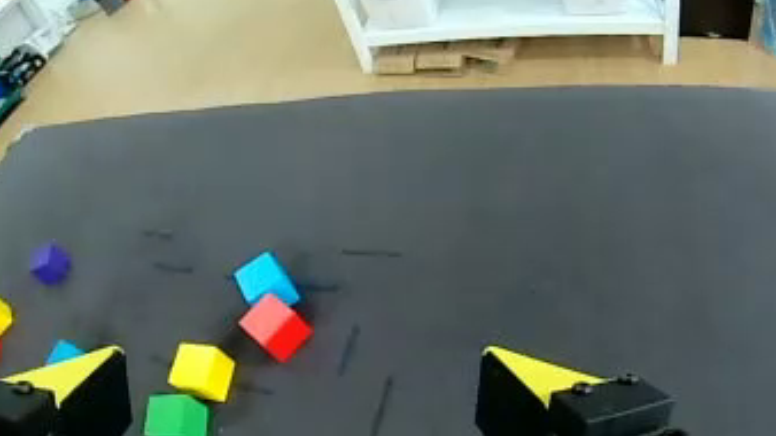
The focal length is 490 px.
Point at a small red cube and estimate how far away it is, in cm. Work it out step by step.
Location: (272, 322)
Endpoints: (254, 305), (297, 347)
Size in pixels = √((297 - 254)² + (347 - 305)²) = 60 px
True size ≈ 3.9 cm
Distance = focal length · true size / size in pixels = 490 · 3.9 / 60 = 31.9 cm
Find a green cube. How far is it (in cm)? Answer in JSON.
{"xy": [175, 425], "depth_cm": 27.2}
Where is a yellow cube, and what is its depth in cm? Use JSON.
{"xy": [200, 372], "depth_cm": 29.5}
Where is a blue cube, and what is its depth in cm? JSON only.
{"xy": [262, 276], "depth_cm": 33.1}
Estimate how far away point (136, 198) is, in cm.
51.9
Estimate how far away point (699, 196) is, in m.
0.261
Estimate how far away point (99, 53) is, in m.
3.347
